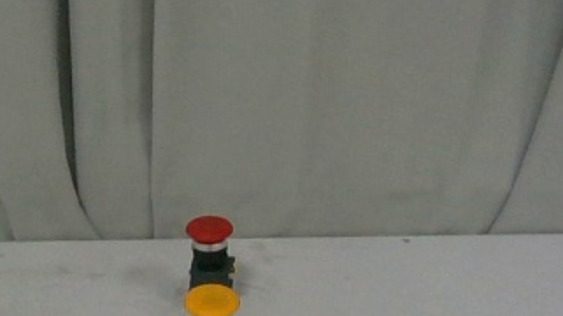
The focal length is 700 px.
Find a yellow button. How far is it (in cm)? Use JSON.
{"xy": [213, 302], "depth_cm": 47.3}
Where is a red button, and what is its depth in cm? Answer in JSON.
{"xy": [204, 229], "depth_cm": 56.7}
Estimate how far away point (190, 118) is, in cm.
61.7
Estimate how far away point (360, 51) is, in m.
0.58
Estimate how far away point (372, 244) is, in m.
0.69
